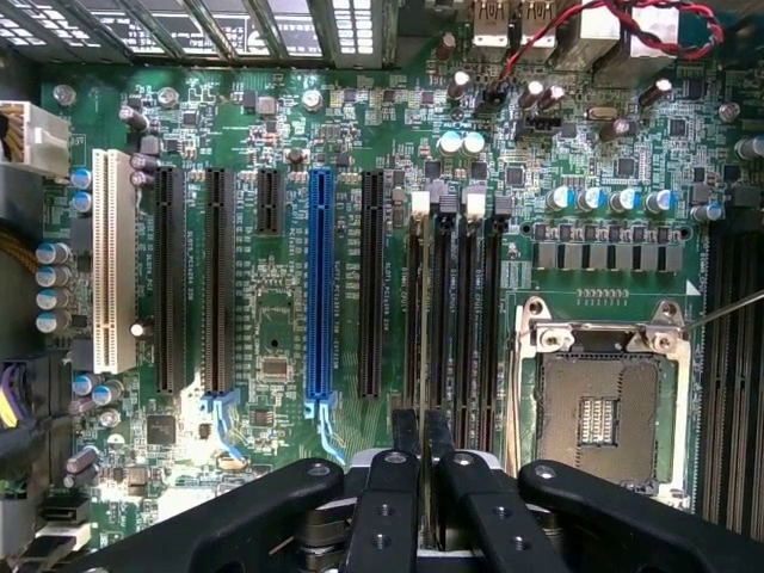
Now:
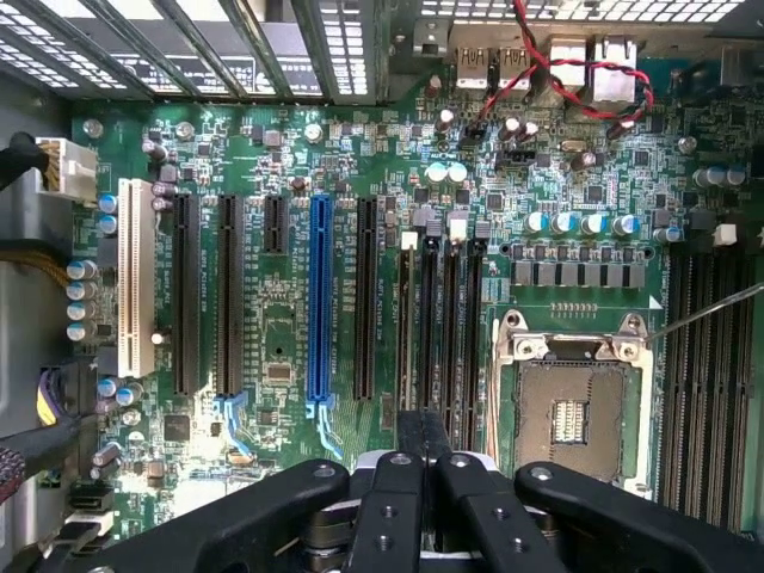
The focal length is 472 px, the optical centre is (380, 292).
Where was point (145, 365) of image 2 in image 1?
[123, 360]
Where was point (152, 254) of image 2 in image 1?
[132, 236]
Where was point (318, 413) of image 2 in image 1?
[318, 413]
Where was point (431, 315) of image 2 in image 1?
[444, 303]
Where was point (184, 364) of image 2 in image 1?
[168, 359]
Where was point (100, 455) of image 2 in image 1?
[75, 460]
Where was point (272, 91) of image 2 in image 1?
[266, 52]
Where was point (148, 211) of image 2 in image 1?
[127, 187]
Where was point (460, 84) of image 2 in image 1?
[477, 41]
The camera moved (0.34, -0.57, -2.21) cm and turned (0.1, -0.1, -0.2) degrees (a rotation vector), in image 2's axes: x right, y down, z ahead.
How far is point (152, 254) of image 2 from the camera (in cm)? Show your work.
Same point in image 1: (132, 236)
Lens distortion: small
Corrected for the turn = (132, 236) rotated by (-0.1, 0.1, 0.2) degrees = (133, 236)
Disparity in x = 133 - 152 = -19 px
Pixels from centre = 133 - 380 = -247 px
Depth = (focal length × move right - pixels from centre × move ahead) / disparity = (472 × 0.34 - (-247) × (-2.21)) / (-19) = (160.48 - 545.87) / (-19) = -385.39 / (-19) = 20.3 cm
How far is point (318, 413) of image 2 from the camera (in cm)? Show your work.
Same point in image 1: (318, 413)
Lens distortion: small
Corrected for the turn = (318, 413) rotated by (-0.1, 0.1, 0.2) degrees = (318, 414)
Disparity in y = 414 - 413 = 1 px, too small to triangulate
Depth ≈ 20.9 cm
